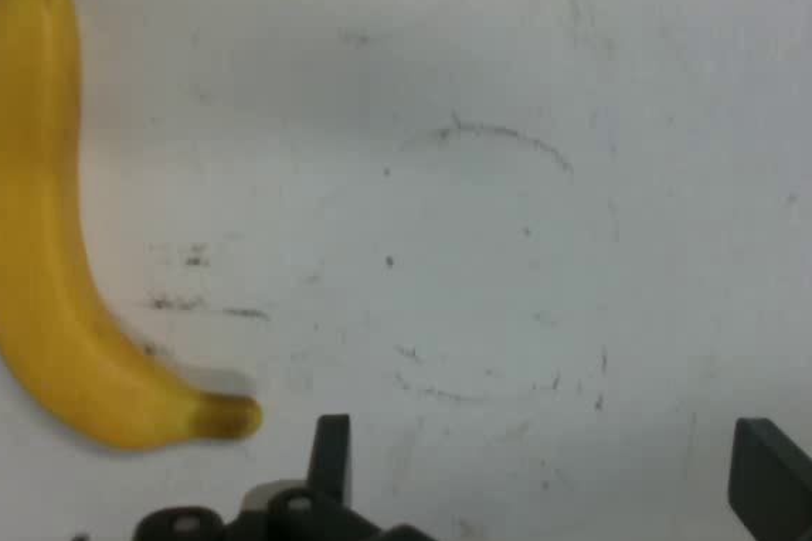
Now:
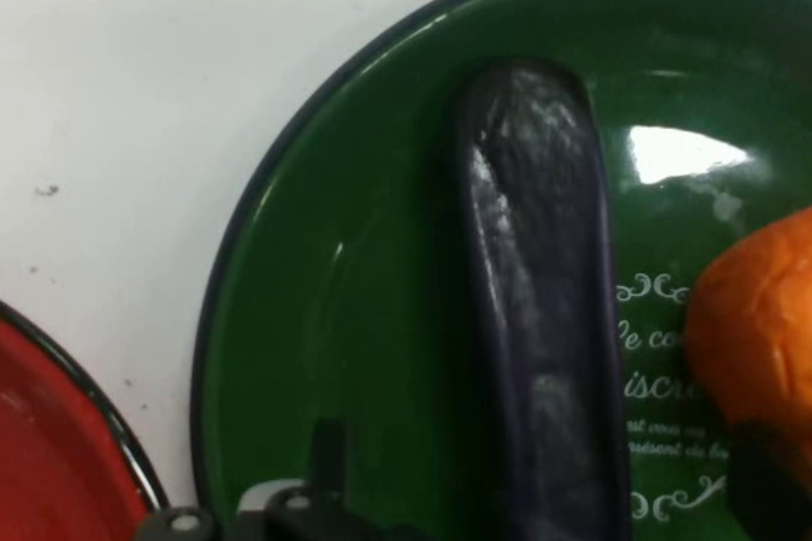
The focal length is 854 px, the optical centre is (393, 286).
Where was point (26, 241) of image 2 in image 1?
out of view
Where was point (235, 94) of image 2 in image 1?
out of view
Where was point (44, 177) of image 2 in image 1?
out of view
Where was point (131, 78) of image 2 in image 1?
out of view
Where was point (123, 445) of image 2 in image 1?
out of view
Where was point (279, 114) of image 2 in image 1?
out of view
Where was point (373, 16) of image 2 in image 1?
out of view
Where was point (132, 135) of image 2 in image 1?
out of view
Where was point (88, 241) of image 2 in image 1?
out of view
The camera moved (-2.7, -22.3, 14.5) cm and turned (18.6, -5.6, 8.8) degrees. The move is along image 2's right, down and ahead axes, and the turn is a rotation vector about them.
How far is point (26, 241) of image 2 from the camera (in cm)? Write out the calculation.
In image 1: out of view, so can't triangulate
Depth by eye ≈ 24.5 cm
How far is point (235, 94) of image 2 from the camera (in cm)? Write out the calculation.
In image 1: out of view, so can't triangulate
Depth by eye ≈ 24.6 cm
